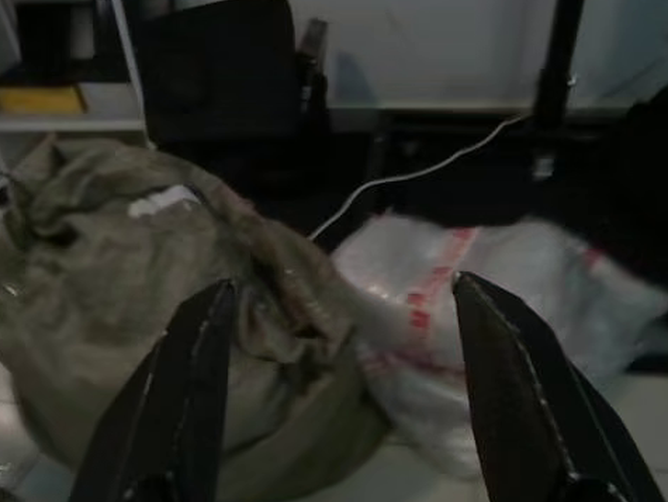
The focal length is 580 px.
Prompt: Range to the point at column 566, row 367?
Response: 8.3 centimetres

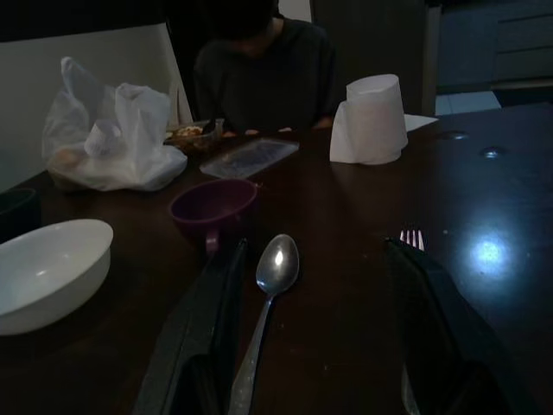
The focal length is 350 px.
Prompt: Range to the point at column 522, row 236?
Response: 32.8 centimetres

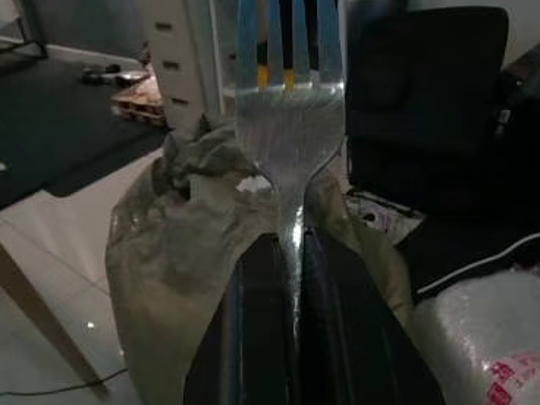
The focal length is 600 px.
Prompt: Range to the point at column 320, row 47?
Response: 13.4 centimetres

